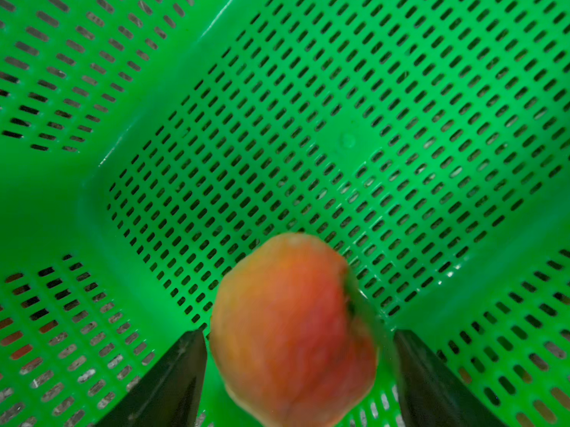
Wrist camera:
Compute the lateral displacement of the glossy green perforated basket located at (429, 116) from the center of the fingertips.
Close to 6.8 cm to the right.

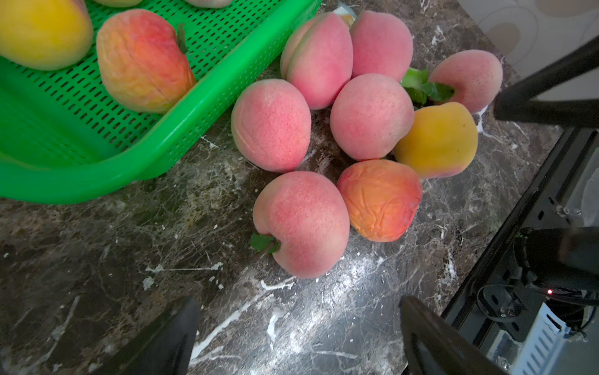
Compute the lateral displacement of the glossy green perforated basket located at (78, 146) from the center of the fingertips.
Close to 18.9 cm to the left.

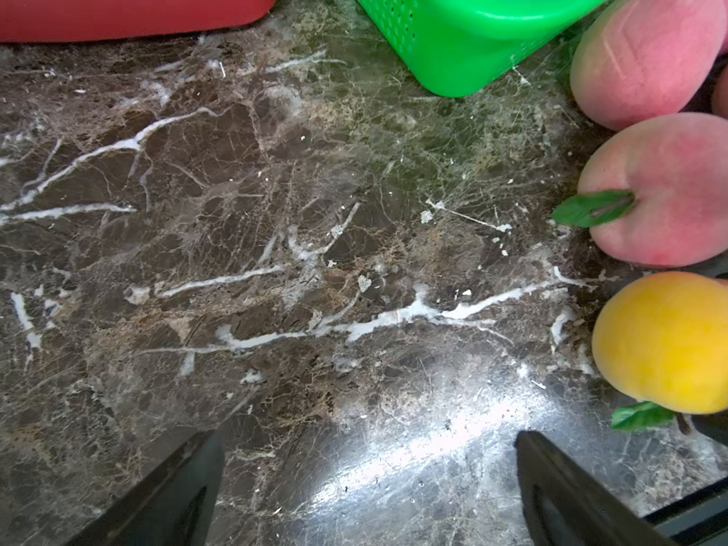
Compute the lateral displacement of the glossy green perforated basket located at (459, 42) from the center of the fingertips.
Close to 4.9 cm to the right.

